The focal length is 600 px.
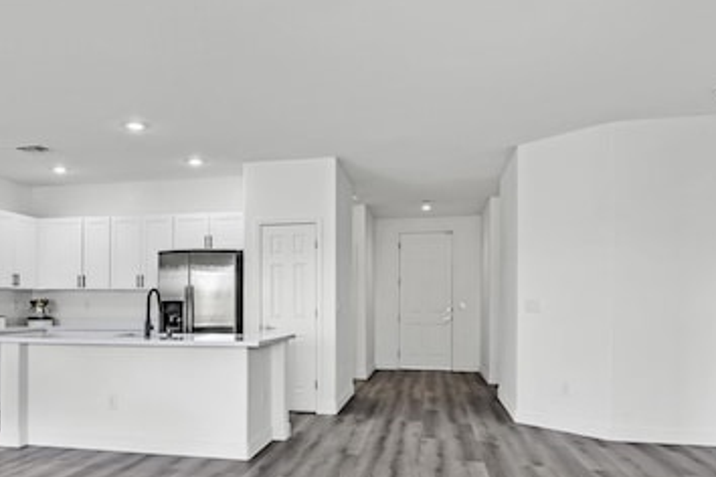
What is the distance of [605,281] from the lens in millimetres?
5520

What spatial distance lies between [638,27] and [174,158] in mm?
4287

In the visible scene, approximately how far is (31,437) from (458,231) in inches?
314

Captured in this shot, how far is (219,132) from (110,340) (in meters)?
2.12

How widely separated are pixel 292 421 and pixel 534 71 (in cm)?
364

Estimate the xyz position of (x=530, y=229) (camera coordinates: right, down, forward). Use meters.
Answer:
(1.60, -0.05, 6.14)

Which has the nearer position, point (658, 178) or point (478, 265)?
point (658, 178)

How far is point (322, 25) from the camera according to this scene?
3.42 meters

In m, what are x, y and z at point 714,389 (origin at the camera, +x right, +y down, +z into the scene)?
(2.83, 1.26, 5.28)

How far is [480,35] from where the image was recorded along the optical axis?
3671mm

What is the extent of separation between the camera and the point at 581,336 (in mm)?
5613

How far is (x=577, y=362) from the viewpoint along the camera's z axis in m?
5.62

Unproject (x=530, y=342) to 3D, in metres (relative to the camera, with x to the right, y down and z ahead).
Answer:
(1.60, 1.02, 5.97)

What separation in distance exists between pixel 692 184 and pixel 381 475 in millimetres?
3532

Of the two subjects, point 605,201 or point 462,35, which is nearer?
point 462,35

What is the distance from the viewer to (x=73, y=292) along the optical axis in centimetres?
727

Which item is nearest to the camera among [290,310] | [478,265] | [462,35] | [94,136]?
[462,35]

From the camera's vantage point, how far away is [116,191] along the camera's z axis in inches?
292

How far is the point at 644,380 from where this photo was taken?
534cm

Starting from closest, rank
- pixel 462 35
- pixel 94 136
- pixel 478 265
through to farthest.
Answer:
pixel 462 35 → pixel 94 136 → pixel 478 265

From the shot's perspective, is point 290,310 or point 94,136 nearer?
point 94,136

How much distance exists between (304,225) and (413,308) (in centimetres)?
480

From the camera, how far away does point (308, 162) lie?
647 cm
